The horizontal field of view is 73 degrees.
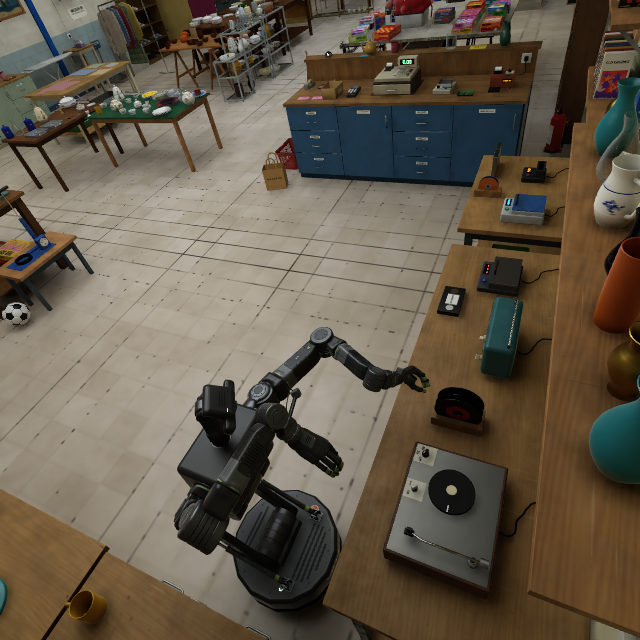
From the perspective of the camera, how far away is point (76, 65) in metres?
9.631

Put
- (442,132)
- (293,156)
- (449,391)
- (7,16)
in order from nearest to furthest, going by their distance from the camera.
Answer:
1. (449,391)
2. (442,132)
3. (293,156)
4. (7,16)

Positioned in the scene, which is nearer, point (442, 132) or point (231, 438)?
point (231, 438)

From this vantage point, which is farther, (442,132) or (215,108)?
(215,108)

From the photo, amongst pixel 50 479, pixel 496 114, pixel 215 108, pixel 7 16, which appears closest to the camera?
pixel 50 479

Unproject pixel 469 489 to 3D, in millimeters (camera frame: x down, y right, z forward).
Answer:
(558, 492, 1417)

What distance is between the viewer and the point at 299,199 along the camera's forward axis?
4.923 metres

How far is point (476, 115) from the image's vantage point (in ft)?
13.023

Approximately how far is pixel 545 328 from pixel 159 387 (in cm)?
263.5

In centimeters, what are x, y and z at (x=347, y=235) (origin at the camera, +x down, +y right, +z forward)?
(-83.7, 27.2, 426.7)

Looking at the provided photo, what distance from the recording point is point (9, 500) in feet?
5.845

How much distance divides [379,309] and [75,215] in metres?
4.389

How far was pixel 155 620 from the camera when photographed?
1387 millimetres

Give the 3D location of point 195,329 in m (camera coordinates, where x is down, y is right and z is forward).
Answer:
(0.081, -1.056, 3.655)

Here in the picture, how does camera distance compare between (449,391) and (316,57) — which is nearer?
(449,391)

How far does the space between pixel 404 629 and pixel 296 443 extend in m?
0.670

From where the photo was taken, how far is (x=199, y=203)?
17.219 feet

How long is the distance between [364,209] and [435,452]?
343.2 cm

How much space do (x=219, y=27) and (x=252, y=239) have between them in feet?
21.905

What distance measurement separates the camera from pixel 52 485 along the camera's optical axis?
9.232ft

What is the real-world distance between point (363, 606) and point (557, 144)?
195.94 inches

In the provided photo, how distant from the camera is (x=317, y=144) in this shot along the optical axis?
4.841 m

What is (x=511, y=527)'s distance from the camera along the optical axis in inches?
55.53
